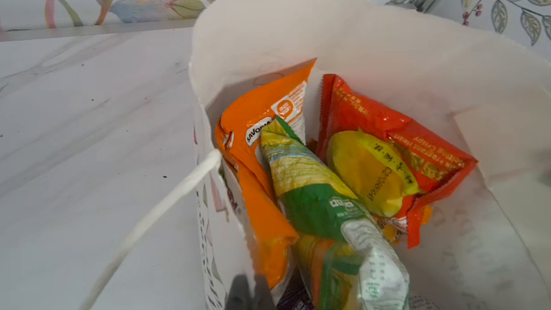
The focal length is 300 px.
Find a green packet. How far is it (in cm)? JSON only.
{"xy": [352, 270], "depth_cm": 11.9}
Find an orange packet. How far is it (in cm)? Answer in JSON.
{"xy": [439, 163], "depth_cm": 15.8}
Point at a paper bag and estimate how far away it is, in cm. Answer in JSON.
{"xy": [511, 92], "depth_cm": 14.7}
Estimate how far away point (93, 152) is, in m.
0.393
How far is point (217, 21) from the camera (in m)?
0.138
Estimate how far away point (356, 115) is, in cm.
18.0
